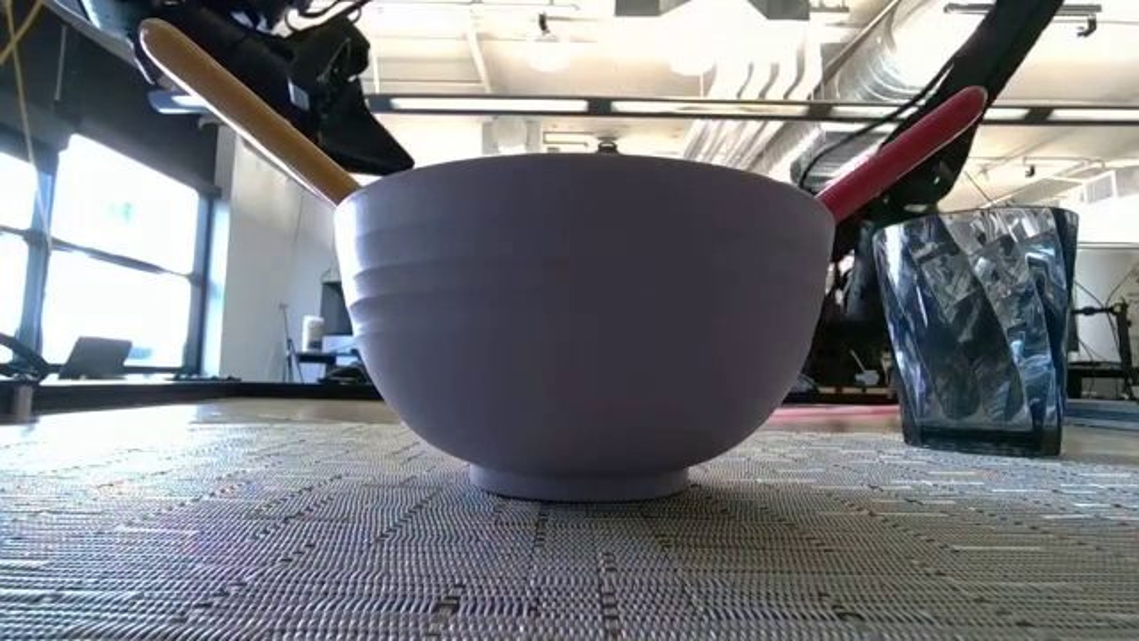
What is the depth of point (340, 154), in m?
0.518
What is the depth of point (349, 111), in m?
0.485
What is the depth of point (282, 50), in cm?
47.8
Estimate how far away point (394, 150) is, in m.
0.501
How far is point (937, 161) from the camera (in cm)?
50.3
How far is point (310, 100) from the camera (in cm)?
41.3
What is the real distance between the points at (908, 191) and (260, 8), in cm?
57.8
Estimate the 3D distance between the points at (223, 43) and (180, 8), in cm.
3.9
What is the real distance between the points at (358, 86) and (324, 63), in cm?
6.2
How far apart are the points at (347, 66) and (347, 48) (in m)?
0.101
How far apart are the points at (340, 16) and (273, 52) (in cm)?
6.5
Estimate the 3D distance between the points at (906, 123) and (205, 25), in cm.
59.3
